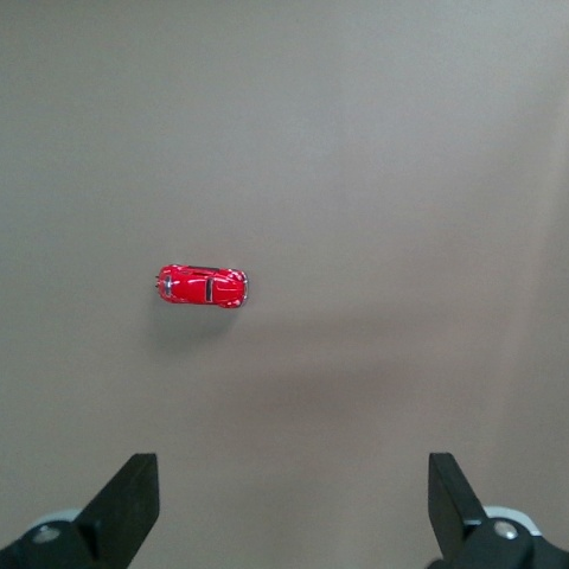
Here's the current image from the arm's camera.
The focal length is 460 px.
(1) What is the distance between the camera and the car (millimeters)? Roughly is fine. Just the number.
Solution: 535
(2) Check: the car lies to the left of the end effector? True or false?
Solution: True.
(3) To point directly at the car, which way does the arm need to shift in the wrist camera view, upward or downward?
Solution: up
